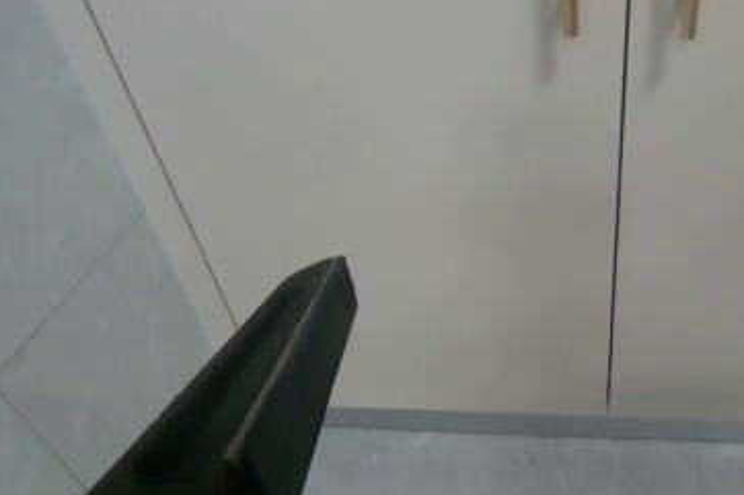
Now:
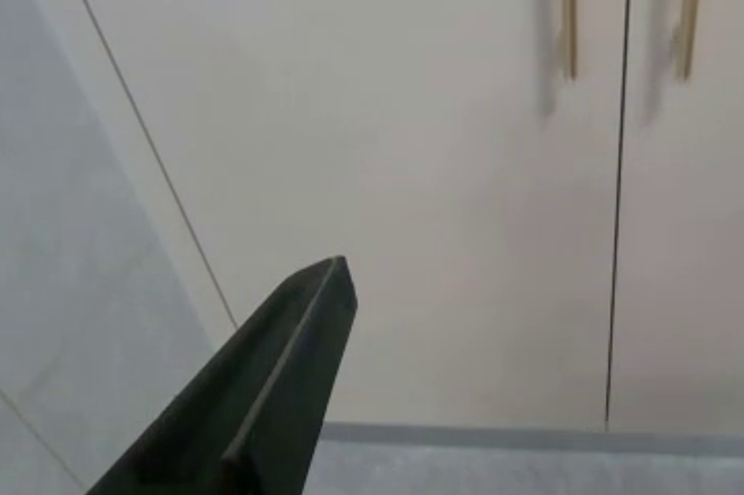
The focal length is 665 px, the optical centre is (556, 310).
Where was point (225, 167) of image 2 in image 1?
[214, 138]
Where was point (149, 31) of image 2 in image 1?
out of view
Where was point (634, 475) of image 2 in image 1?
[635, 462]
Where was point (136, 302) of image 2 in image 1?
[123, 279]
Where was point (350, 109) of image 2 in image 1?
[342, 76]
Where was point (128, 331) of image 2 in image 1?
[115, 309]
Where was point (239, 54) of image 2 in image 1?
[227, 17]
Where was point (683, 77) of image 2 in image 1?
[688, 37]
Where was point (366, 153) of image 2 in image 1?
[360, 122]
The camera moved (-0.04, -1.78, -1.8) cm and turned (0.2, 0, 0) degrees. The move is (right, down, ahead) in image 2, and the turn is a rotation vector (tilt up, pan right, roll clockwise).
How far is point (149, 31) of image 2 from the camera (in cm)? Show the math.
Match in image 1: out of view, so can't triangulate
Depth by eye: about 48.9 cm
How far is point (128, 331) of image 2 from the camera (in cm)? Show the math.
Match in image 1: (115, 309)
Lens distortion: too large to triangulate
Depth by eye: about 58.8 cm
